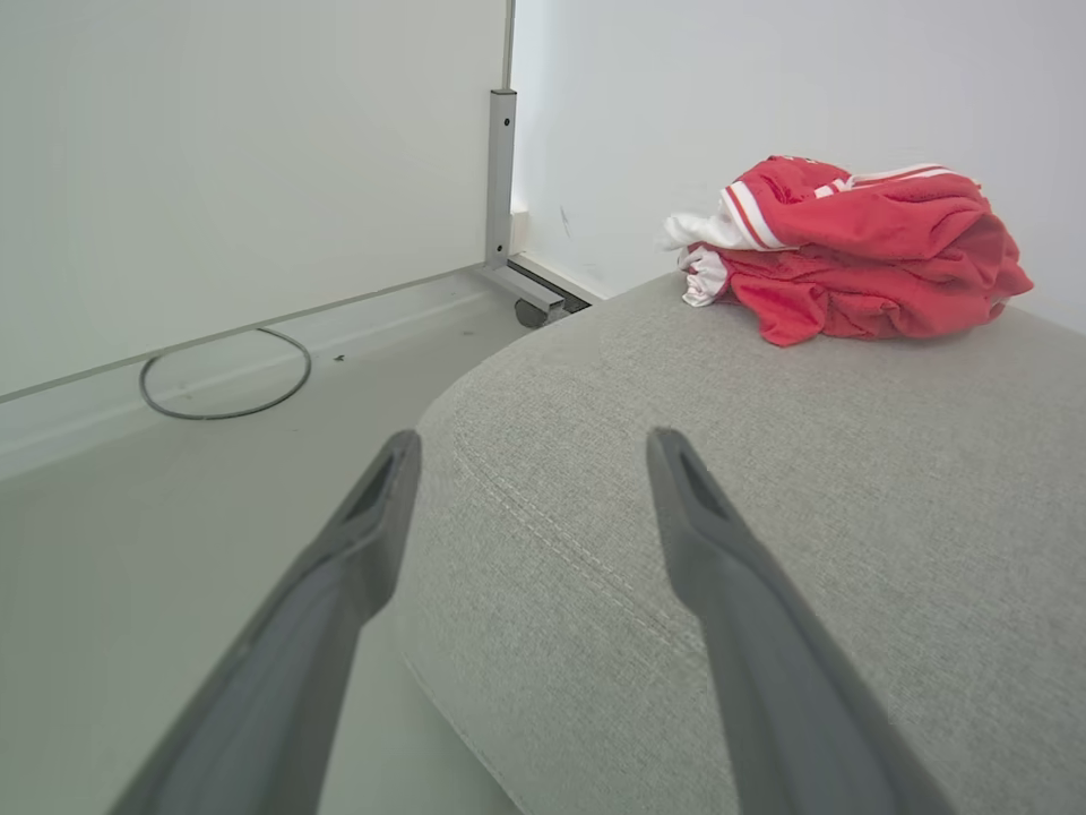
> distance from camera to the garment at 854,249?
It's about 330 mm away.
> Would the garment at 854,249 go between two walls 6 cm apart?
no
